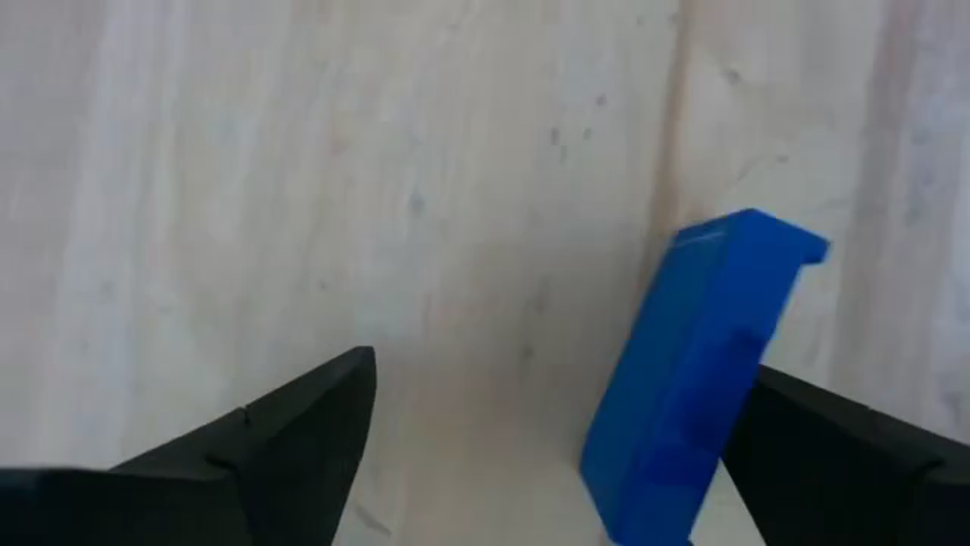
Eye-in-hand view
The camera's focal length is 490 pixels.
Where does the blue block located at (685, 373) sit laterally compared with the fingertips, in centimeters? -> Right by 2.6 cm
